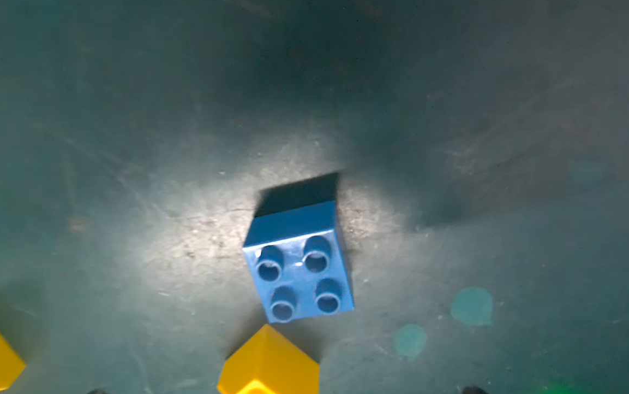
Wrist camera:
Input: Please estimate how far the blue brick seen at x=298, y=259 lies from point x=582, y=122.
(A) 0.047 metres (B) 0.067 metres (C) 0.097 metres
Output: (C)
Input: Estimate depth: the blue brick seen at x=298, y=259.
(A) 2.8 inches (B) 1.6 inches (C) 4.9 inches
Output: (C)
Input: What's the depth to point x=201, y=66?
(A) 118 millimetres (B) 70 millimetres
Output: (A)
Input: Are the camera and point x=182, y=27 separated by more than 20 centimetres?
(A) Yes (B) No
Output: (B)
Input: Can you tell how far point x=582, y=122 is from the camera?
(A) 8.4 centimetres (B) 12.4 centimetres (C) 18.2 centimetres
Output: (B)
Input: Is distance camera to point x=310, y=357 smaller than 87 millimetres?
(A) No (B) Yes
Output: (A)
